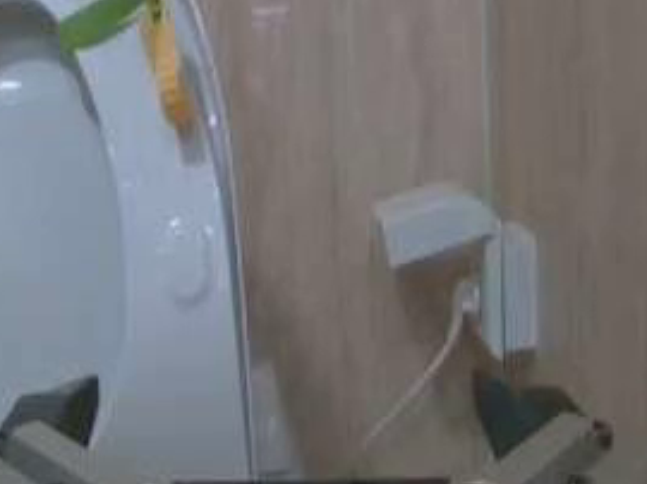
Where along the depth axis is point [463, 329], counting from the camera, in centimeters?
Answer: 97.2 centimeters
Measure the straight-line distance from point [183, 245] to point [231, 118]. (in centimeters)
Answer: 36.9 centimeters
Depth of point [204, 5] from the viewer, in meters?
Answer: 0.906 meters
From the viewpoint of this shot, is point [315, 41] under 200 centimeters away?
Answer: yep
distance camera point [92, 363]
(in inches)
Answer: 25.1 inches
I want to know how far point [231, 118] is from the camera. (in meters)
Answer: 0.929 meters
